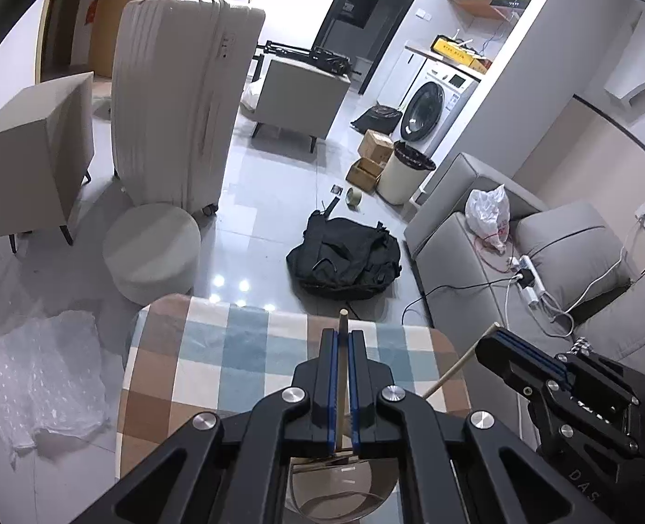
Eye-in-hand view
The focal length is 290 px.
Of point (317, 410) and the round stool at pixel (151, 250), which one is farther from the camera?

round stool at pixel (151, 250)

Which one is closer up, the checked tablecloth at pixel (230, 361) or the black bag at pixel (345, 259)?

checked tablecloth

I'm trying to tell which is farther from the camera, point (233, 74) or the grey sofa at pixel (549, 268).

grey sofa at pixel (549, 268)

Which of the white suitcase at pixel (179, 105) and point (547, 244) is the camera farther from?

point (547, 244)

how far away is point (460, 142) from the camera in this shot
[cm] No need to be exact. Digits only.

132

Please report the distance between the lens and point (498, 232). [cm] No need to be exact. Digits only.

86

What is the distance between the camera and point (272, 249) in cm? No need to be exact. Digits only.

101

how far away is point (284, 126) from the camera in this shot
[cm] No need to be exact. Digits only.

144

